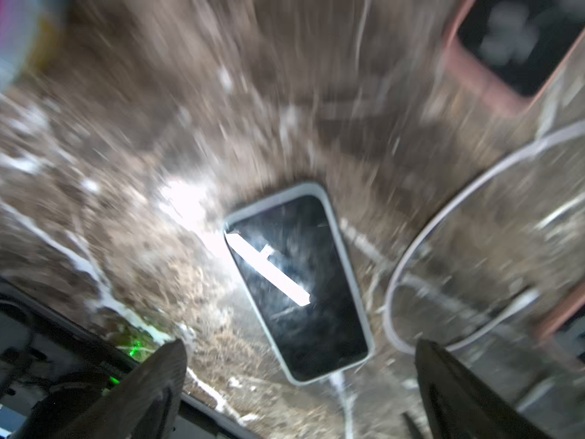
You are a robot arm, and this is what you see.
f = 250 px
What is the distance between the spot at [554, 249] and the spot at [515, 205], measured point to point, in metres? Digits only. 0.058
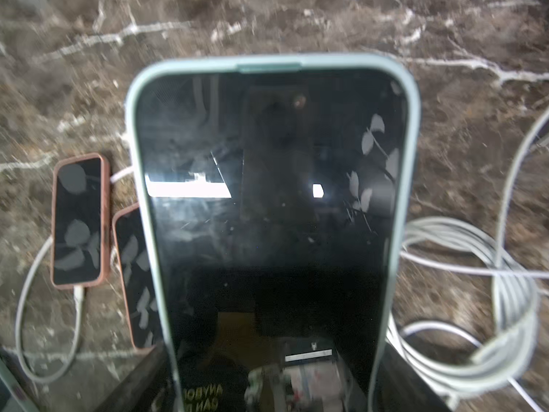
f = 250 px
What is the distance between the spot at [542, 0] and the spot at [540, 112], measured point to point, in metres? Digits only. 0.122
